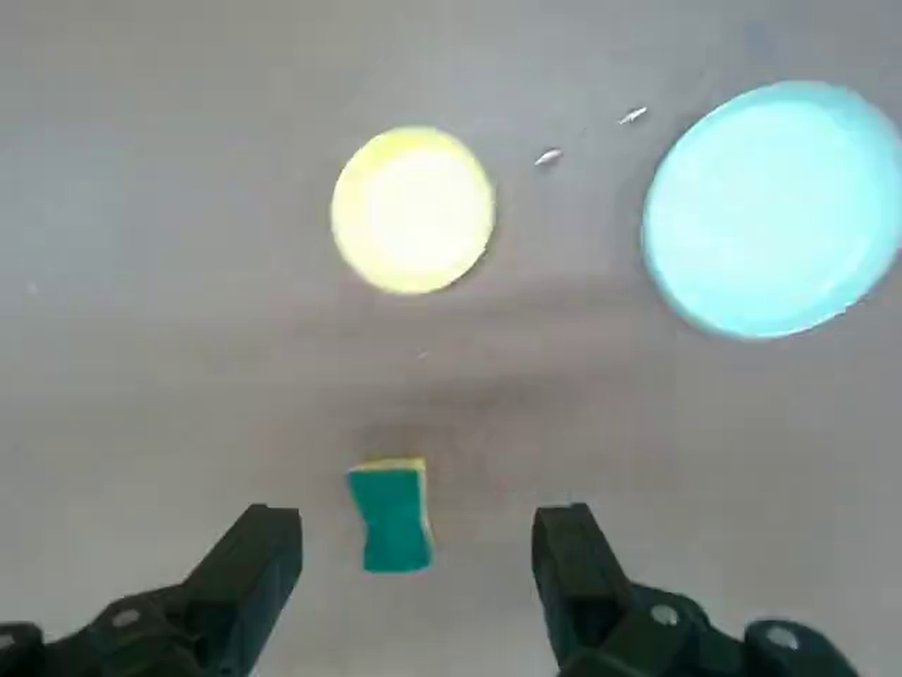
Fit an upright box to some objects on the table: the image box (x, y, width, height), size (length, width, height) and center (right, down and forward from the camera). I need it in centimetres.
1. yellow plate: [331, 127, 164, 168], [12.0, 11.8, 4.1], [-2.8, -9.9, 43.0] cm
2. green yellow sponge: [348, 458, 86, 115], [10.4, 6.8, 3.1], [-5.1, 15.9, 50.2] cm

